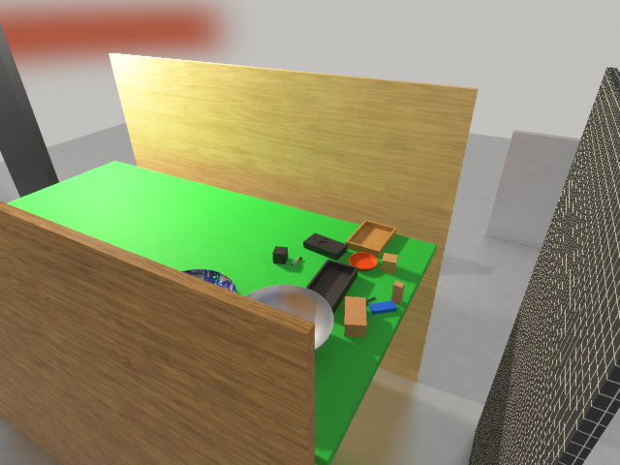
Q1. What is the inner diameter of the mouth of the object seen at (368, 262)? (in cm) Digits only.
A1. 9

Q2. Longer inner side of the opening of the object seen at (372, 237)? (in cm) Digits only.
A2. 15

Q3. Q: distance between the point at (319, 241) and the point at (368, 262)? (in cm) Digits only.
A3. 18

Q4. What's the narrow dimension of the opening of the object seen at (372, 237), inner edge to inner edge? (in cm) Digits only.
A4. 10

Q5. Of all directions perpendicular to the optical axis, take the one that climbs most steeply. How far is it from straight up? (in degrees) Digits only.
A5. 32

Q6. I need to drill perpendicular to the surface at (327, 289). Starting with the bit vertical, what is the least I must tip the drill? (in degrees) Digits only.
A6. 0

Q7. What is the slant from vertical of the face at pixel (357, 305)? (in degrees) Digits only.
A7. 90

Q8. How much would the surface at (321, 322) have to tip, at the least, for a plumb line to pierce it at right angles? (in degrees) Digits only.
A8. 51

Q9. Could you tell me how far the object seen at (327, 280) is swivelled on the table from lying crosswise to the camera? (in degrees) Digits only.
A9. 64

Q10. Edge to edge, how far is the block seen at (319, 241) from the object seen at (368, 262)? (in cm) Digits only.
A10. 4

